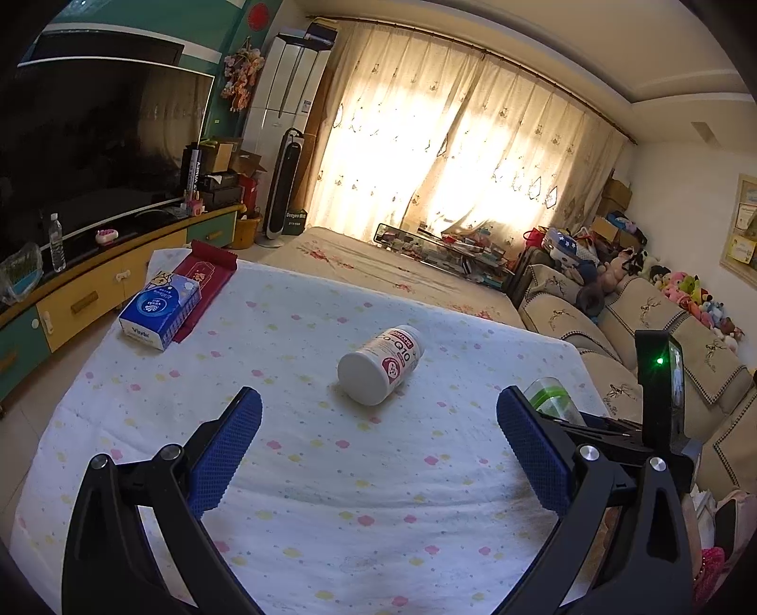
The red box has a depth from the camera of 28.0 centimetres.
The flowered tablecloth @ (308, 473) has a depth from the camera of 16.7 centimetres.
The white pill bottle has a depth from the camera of 21.7 centimetres.
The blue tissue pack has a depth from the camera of 20.1 centimetres.
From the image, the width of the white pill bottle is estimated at 4.4 centimetres.
